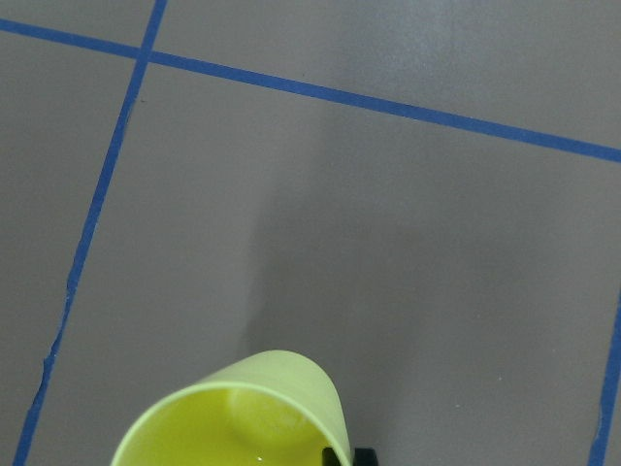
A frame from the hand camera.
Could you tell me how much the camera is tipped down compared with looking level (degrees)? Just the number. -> 83
